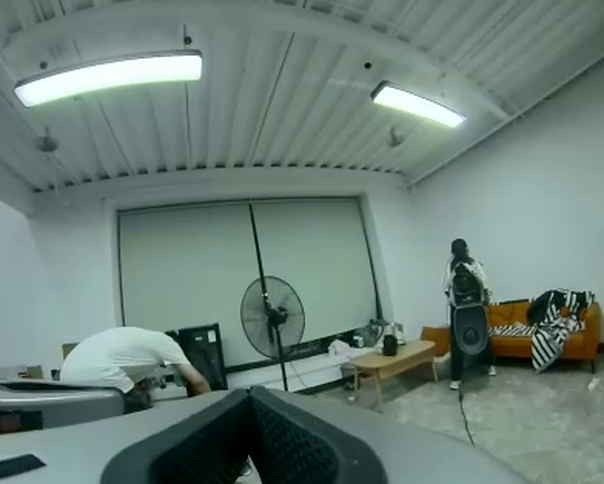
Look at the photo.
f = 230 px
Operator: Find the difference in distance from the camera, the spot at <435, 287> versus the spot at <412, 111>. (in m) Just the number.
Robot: 1.65
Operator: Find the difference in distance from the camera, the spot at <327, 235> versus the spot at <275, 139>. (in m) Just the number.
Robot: 0.82
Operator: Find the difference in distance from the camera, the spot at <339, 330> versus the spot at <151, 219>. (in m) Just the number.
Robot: 0.53
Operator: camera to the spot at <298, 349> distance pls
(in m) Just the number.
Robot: 2.69
